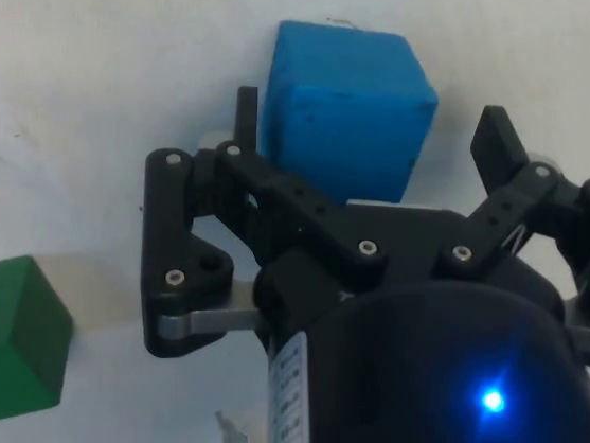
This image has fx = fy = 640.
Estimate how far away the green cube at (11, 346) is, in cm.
28.3
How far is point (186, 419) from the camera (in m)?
0.396
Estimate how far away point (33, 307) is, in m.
0.287
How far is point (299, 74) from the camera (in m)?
0.209
